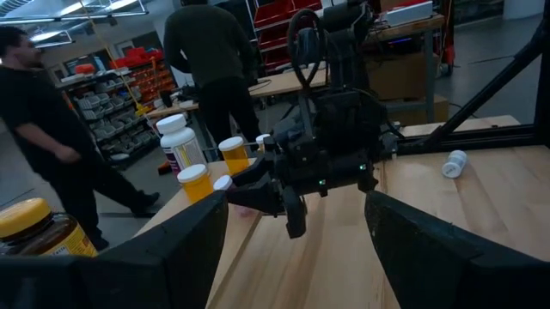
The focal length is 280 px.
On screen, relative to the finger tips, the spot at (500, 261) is lower.
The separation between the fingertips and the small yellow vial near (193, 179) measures 33.7 cm.
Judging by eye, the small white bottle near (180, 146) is 50.3 cm from the camera.
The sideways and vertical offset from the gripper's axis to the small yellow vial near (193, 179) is 13.6 cm left and 11.9 cm down.
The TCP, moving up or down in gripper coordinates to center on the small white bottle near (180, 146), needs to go 9.8 cm down.
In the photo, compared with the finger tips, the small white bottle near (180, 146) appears higher.
